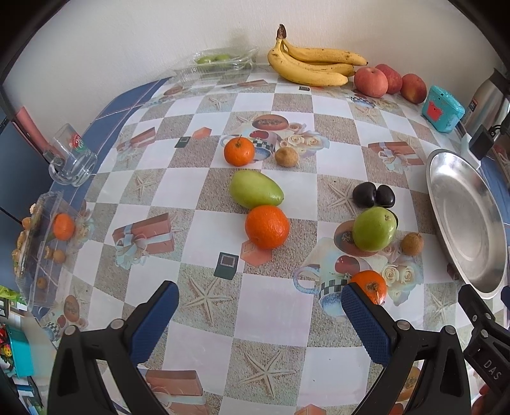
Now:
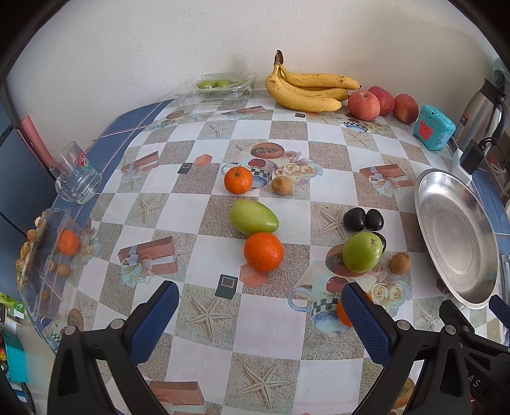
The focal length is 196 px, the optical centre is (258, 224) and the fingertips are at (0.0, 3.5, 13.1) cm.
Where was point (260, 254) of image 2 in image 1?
[263, 228]
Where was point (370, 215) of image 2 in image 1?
[381, 191]
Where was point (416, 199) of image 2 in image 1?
[428, 179]
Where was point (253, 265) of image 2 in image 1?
[256, 241]
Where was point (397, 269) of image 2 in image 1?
[409, 250]
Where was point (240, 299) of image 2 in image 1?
[241, 280]
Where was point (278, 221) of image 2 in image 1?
[283, 193]
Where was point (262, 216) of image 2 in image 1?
[265, 187]
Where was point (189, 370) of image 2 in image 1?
[187, 358]
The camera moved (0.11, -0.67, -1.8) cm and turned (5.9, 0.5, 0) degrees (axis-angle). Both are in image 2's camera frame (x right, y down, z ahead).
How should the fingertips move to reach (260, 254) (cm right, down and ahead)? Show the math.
Same point in image 1: (263, 228)
Lens distortion: small
Without the rotation = (263, 228) rotated by (-5.9, -0.5, 0) degrees = (261, 248)
Shift in y = 248 - 254 = -6 px, too small to triangulate
Depth by eye ~ 17.8 cm
Right of the camera = (x - centre x) * depth / focal length = (260 - 258) * 17.8 / 196 = 0.2 cm
Down from the camera = (y - centre y) * depth / focal length = (254 - 224) * 17.8 / 196 = 2.7 cm
From the fingertips = (right, down, depth) - fingertips = (0.2, 2.7, 17.8) - (0.0, 3.5, 13.1) = (0.2, -0.8, 4.7) cm
Between the fingers? no
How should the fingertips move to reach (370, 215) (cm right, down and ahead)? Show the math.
Same point in image 1: (381, 191)
Lens distortion: too large to triangulate
Depth by eye ~ 20.3 cm
Right of the camera ~ 13.2 cm
Down from the camera ~ -1.1 cm
From the fingertips = (right, down, depth) - fingertips = (13.2, -1.1, 20.3) - (0.0, 3.5, 13.1) = (13.2, -4.6, 7.2) cm
Between the fingers? no
